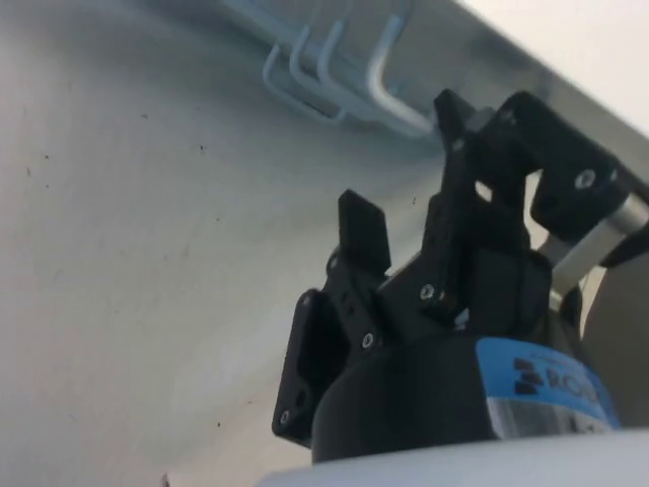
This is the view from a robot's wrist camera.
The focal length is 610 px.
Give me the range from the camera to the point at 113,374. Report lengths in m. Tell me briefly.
0.526 meters from the camera.

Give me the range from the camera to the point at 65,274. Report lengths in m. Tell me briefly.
0.493 meters from the camera.

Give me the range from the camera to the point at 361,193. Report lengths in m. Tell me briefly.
0.530 meters from the camera.

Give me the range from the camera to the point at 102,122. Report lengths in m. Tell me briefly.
0.466 meters from the camera.

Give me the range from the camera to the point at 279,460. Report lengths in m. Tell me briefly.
0.590 meters from the camera.

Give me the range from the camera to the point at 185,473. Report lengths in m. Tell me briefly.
0.570 meters from the camera.

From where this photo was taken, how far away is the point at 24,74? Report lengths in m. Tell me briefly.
About 0.445 meters.

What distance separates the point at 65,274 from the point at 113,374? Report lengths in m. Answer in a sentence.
The distance is about 0.096 meters.

